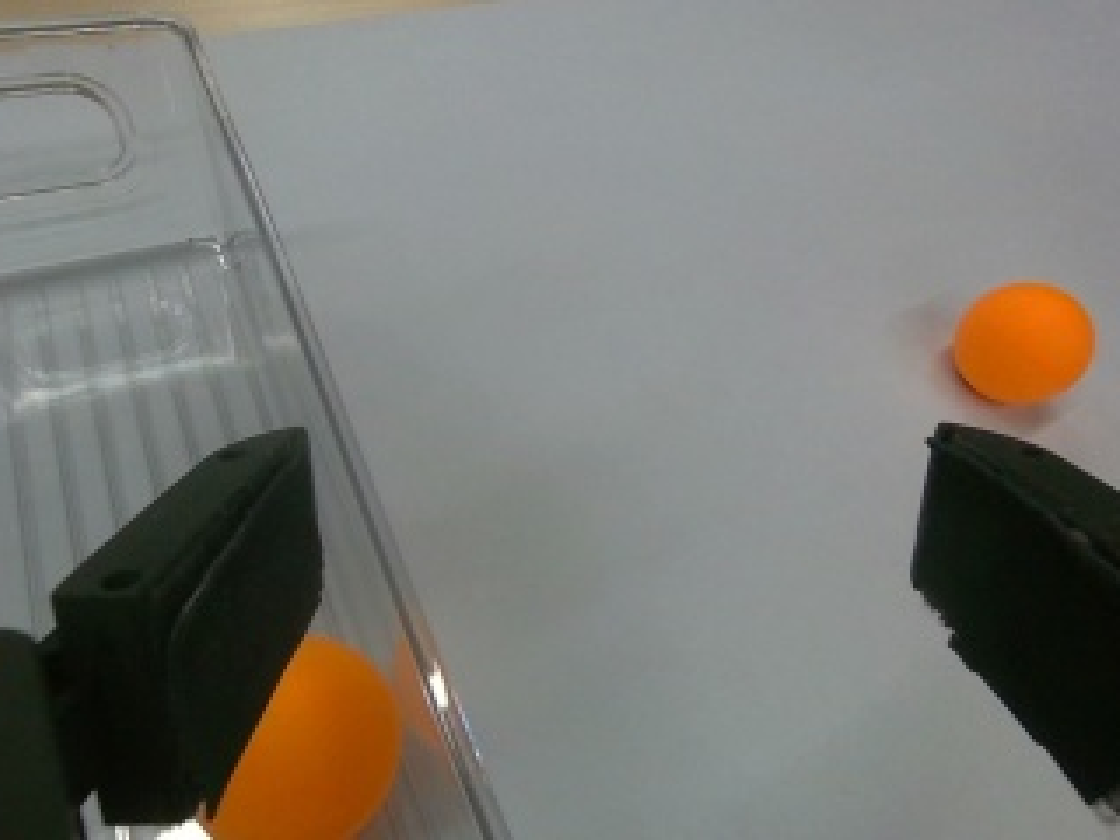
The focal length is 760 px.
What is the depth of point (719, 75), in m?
0.348
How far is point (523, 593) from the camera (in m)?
0.195
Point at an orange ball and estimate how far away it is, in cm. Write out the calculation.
Location: (1023, 337)
Edges: (1023, 285), (1023, 404)
Span in the image = 404 - 285 = 119 px
Physical span ~ 3.8 cm
Distance from the camera = focal length * physical span / span in the image = 760 * 3.8 / 119 = 24.3 cm
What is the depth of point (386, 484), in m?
0.207
